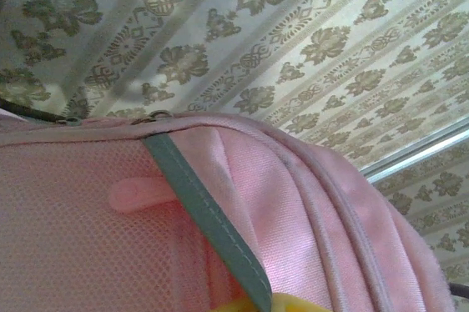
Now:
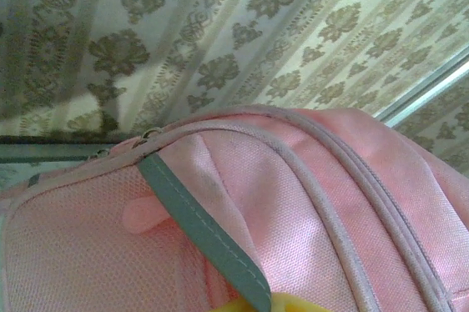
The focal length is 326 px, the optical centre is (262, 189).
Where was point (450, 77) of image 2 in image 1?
[433, 147]
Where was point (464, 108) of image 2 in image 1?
[441, 176]
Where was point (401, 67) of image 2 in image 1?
[398, 129]
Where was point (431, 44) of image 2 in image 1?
[426, 116]
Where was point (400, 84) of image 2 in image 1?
[392, 144]
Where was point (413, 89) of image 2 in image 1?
[400, 151]
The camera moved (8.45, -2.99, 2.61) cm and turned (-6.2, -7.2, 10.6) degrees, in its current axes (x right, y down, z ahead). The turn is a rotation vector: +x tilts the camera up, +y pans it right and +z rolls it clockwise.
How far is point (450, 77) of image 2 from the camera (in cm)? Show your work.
Same point in image 1: (433, 147)
Lens distortion: small
Corrected for the turn = (433, 147) rotated by (6.2, 7.2, -10.6) degrees = (479, 67)
Parallax in x = 479 - 450 = 29 px
Pixels from centre = 479 - 262 = 217 px
Depth = (focal length × move right - pixels from centre × move ahead) / parallax = (326 × 8.45 - 217 × 2.61) / 29 = (2754.7 - 566.37) / 29 = 2188.33 / 29 = 75.5 cm
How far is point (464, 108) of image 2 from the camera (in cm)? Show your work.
Same point in image 1: (441, 176)
Lens distortion: small
Corrected for the turn = (441, 176) rotated by (6.2, 7.2, -10.6) degrees = (492, 98)
Parallax in x = 492 - 464 = 28 px
Pixels from centre = 492 - 262 = 230 px
Depth = (focal length × move right - pixels from centre × move ahead) / parallax = (326 × 8.45 - 230 × 2.61) / 28 = (2754.7 - 600.3) / 28 = 2154.4 / 28 = 76.9 cm
